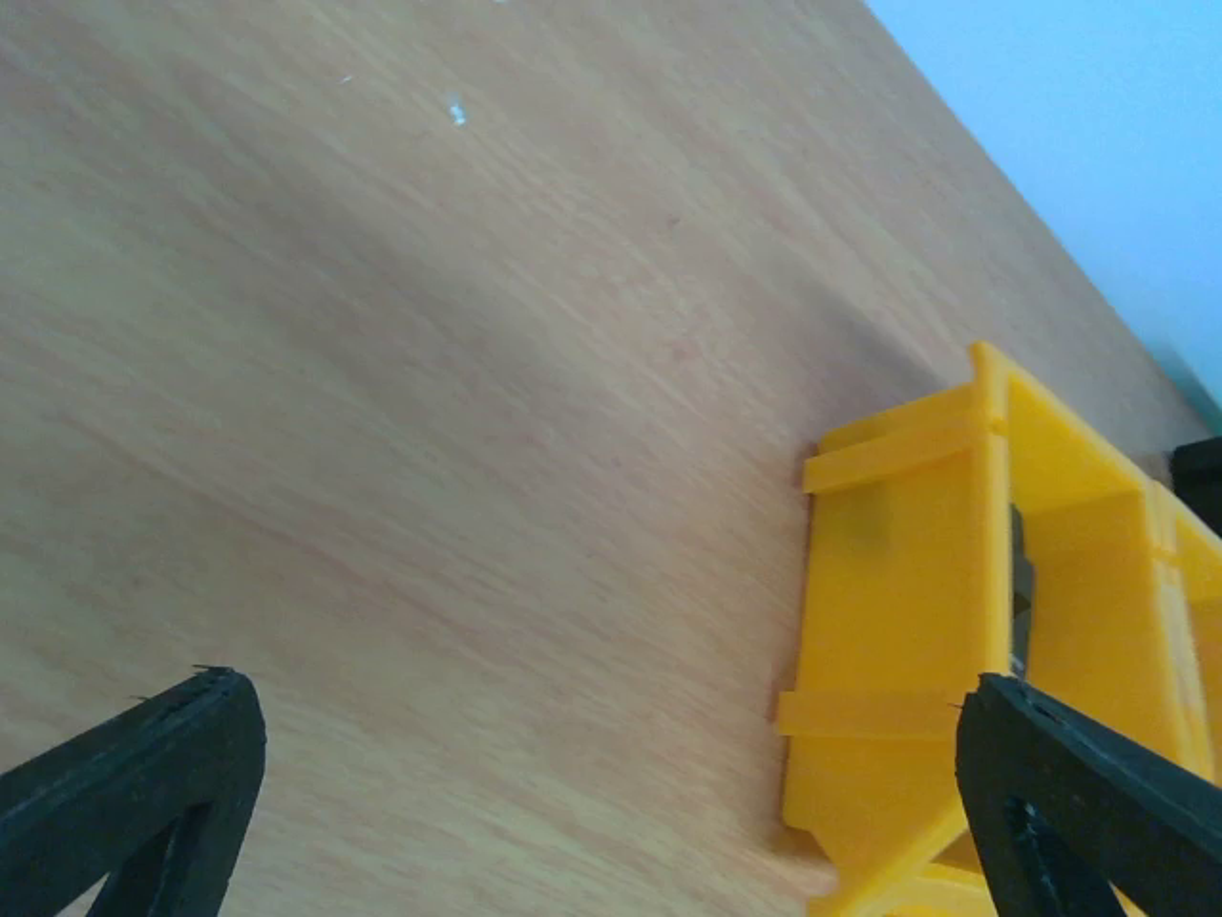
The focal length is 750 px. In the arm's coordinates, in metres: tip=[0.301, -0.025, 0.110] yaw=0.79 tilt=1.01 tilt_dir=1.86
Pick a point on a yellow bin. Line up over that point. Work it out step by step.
Yellow bin: pixel (913, 486)
Going straight down, the gripper lands at: (346, 730)
Offset right in the picture ~ 0.162 m
Offset up in the picture ~ 0.080 m
Picture right, in the arm's axes = (cos(yaw), sin(yaw)) = (cos(0.79), sin(0.79)) = (0.704, 0.710)
Picture up, in the arm's axes = (-sin(yaw), cos(yaw)) = (-0.710, 0.704)
Move = offset right * picture right + offset up * picture up = 0.162 * (0.704, 0.710) + 0.080 * (-0.710, 0.704) = (0.057, 0.171) m
Target = tip + move = (0.301, -0.025) + (0.057, 0.171) = (0.358, 0.146) m
Length of the move = sqrt(0.057**2 + 0.171**2) = 0.180 m
Lined up before moving (within 0.02 m)? 0.180 >= 0.02, so no
